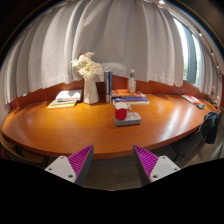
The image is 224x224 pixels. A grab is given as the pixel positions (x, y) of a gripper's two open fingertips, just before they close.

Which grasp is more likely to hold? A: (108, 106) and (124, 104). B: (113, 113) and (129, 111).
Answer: B

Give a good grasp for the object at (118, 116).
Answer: [[112, 112], [129, 109]]

